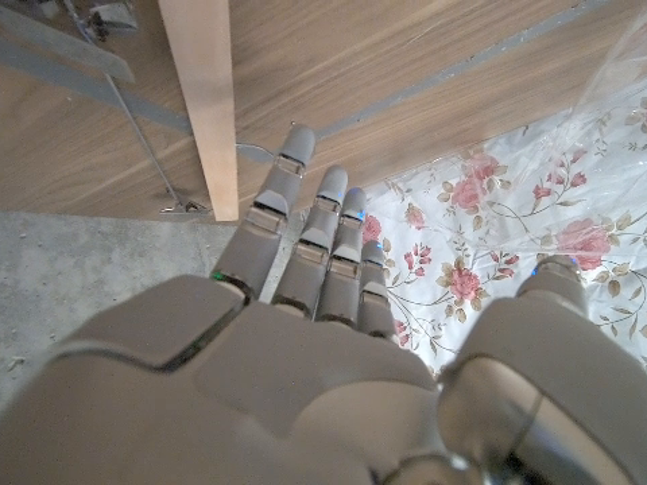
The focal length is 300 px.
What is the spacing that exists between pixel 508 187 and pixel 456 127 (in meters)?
0.183

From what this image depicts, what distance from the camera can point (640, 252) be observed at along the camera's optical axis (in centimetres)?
40.9

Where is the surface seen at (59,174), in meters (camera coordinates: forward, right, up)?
(0.302, -0.228, 0.055)

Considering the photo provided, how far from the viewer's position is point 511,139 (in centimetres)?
48.6

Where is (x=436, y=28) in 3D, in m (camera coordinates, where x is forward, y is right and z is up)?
(0.214, 0.083, 0.144)

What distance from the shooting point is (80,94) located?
0.216 metres

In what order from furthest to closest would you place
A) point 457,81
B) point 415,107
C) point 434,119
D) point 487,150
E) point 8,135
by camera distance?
point 487,150
point 434,119
point 415,107
point 457,81
point 8,135

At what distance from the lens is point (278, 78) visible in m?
0.234

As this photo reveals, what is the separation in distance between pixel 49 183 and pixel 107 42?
0.192 m

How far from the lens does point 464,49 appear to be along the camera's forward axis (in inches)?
9.51

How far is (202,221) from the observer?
1.808 feet

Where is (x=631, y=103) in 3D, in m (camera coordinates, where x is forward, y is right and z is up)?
(0.405, 0.474, 0.200)

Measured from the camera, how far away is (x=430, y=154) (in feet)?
1.588

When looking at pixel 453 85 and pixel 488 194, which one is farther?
pixel 488 194

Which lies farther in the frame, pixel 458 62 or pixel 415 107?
pixel 415 107

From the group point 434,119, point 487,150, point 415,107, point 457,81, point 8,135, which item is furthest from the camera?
point 487,150

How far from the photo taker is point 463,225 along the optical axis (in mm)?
538

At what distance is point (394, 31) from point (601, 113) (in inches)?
17.69

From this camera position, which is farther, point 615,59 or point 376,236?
point 376,236

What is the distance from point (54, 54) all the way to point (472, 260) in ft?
1.837

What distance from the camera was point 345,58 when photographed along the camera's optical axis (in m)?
0.227

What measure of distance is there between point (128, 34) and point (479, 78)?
28.6 cm

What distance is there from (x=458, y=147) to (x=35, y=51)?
1.601ft
